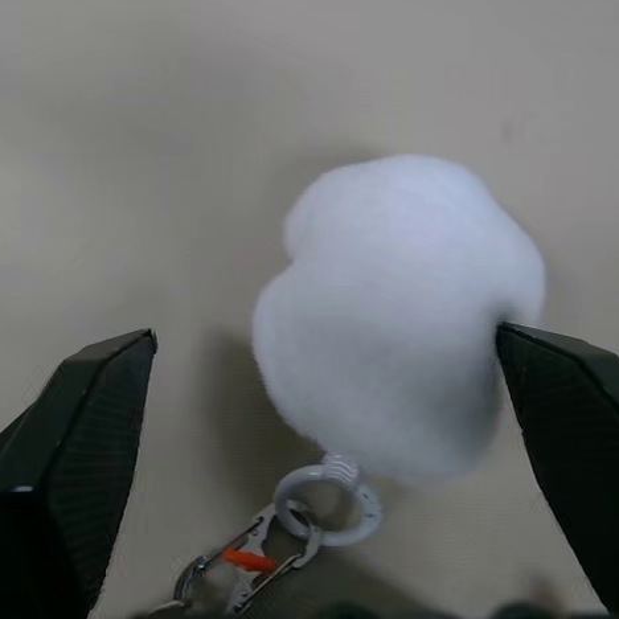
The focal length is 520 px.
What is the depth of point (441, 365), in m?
0.089
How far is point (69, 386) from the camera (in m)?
0.071
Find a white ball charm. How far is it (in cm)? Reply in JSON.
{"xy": [394, 316], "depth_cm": 9.2}
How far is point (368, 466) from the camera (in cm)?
9.6
